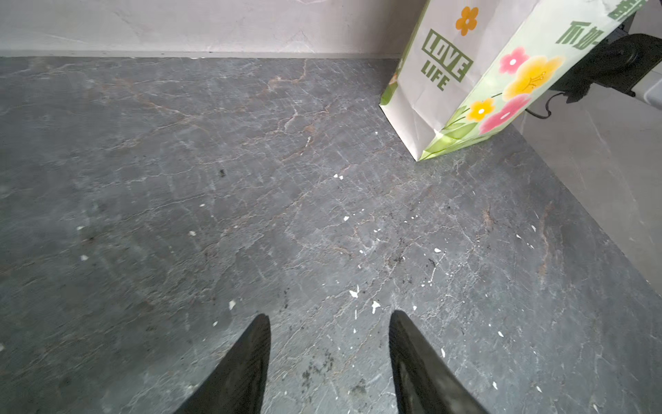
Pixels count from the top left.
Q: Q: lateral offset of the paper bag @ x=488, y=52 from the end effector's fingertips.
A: It comes to 17.2 centimeters right.
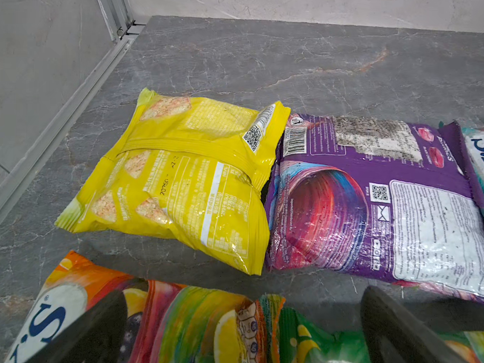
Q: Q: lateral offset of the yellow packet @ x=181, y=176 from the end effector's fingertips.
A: It comes to 3.6 centimeters left.
